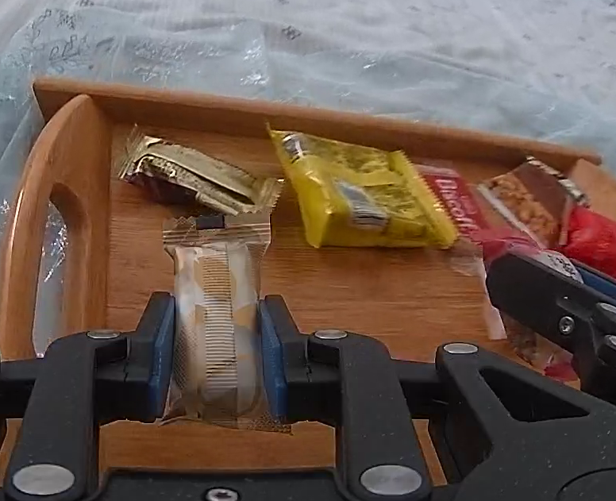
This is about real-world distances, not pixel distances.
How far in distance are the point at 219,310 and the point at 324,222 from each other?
10.9cm

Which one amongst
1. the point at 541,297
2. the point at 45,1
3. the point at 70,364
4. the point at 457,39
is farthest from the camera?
the point at 457,39

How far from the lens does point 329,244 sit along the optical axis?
25.4 cm

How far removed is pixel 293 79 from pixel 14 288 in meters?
0.250

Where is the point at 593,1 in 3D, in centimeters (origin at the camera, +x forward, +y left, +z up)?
(91.2, -53.0, 42.0)

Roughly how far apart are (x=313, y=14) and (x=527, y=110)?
0.623 feet

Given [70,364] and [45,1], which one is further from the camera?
[45,1]

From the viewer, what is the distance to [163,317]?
13.1cm

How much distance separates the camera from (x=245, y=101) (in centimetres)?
29.6

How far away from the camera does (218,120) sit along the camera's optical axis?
0.946ft

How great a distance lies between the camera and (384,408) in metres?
0.083

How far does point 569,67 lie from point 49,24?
1.773ft

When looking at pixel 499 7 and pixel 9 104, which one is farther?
pixel 499 7

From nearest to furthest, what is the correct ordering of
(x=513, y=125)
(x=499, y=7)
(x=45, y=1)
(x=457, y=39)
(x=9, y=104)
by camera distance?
(x=9, y=104) → (x=45, y=1) → (x=513, y=125) → (x=457, y=39) → (x=499, y=7)

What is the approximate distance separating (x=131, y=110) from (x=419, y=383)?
220 mm

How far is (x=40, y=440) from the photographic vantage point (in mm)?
68

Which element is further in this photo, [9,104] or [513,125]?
[513,125]

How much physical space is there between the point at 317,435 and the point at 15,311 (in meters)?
0.106

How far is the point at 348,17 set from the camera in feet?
1.570

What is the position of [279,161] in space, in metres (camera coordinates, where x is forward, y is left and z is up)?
(0.269, 0.013, 0.041)

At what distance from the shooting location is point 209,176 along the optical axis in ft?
0.826

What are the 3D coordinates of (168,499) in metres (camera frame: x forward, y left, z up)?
(0.061, 0.014, -0.028)

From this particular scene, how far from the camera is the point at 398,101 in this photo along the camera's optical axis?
1.252 feet
